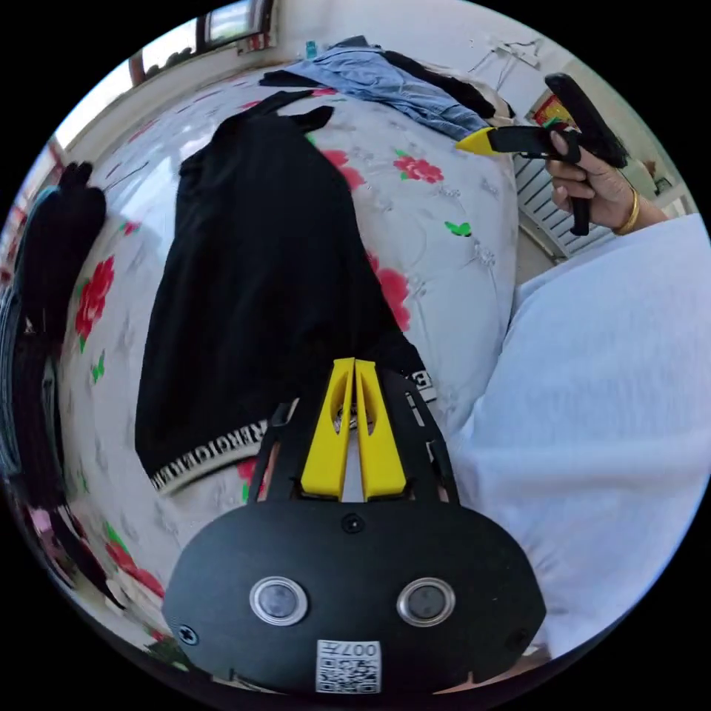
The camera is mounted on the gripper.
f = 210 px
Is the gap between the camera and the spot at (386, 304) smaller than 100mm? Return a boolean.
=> False
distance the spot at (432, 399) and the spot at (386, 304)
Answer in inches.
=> 4.5in.
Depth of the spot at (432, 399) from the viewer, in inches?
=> 8.2in.
